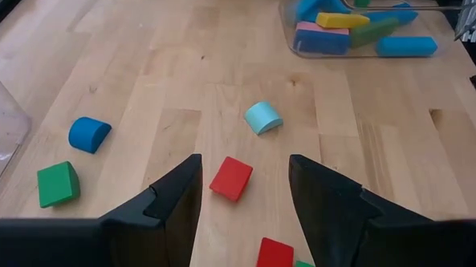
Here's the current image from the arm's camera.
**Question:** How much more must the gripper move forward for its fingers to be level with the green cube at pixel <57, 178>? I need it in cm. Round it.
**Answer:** Approximately 12 centimeters.

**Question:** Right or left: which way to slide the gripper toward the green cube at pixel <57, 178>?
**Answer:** Left, I think.

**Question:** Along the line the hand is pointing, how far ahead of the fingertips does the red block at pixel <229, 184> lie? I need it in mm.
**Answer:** 117 millimeters forward.

